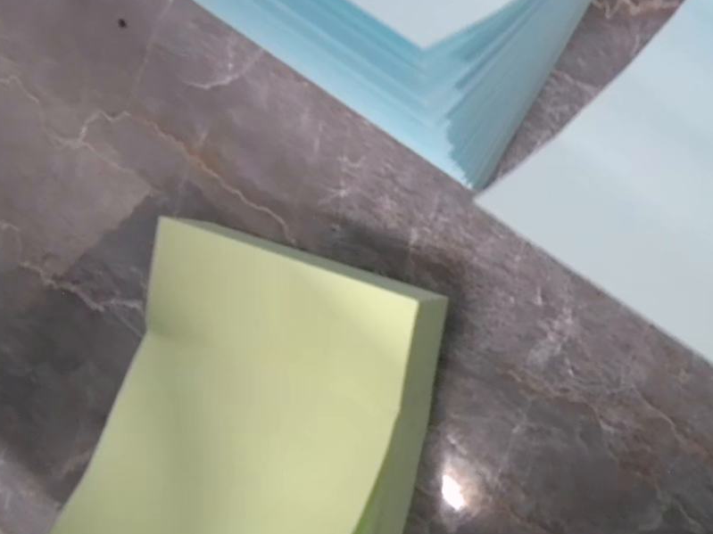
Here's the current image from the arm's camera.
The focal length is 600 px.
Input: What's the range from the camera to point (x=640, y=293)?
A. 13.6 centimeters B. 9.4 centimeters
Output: B
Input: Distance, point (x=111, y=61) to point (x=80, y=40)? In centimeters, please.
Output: 0.9 centimeters.
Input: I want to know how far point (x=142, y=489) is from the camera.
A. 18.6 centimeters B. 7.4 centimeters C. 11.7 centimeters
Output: C
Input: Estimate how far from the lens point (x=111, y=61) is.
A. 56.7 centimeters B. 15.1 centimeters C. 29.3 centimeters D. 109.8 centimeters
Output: B
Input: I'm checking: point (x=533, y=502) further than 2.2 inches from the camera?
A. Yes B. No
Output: A
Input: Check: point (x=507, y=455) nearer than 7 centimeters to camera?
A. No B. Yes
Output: A
